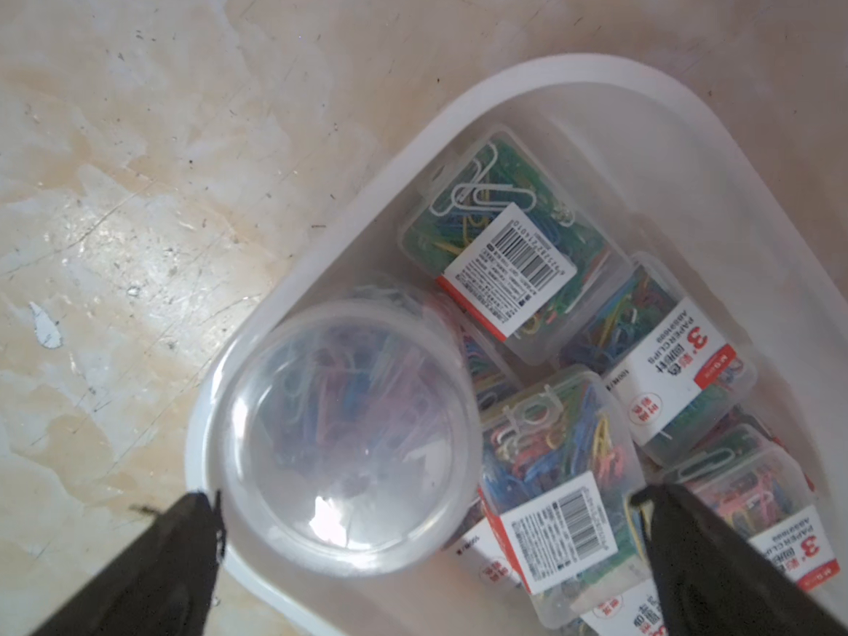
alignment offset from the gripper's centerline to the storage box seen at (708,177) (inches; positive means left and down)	(-3.0, -1.8)
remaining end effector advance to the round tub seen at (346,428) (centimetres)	2.0
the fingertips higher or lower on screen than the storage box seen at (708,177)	lower
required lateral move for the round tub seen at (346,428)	left
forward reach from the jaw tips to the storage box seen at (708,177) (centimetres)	6.6
